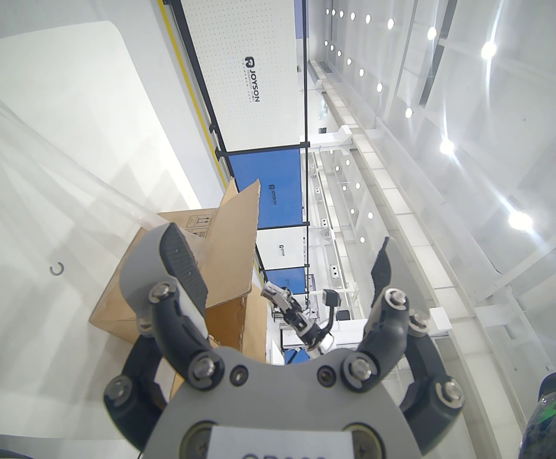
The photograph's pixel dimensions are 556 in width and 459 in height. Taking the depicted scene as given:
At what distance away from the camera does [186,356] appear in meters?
0.07

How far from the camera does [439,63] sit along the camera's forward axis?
387.3cm

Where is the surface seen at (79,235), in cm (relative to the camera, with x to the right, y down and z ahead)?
(-30.5, 0.9, 29.3)

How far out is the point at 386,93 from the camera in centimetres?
549.5

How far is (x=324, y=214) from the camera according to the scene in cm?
702.8

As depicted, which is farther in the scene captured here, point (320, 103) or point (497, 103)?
point (320, 103)

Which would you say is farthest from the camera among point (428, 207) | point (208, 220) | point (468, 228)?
point (428, 207)

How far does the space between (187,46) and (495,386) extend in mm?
6404

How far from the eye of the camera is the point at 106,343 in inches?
12.39

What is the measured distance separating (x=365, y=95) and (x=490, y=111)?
4206 millimetres

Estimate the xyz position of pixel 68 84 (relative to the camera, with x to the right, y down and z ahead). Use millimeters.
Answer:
(-325, -219, 282)

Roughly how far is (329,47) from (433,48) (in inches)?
209.70

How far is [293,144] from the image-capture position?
2.62m

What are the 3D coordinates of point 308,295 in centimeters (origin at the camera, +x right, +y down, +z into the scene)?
(74.7, 197.9, 622.7)

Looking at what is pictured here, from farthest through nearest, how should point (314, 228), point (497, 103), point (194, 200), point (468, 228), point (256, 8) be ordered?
point (314, 228)
point (468, 228)
point (497, 103)
point (256, 8)
point (194, 200)

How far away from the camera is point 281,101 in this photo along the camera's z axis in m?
2.25

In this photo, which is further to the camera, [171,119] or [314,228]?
[314,228]

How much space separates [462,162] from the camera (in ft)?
12.19

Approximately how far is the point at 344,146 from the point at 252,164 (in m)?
4.87

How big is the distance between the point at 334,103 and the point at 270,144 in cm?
616.0

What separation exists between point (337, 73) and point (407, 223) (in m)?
6.76

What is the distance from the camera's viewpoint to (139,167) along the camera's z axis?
429 millimetres

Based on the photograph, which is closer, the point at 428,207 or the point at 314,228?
the point at 428,207
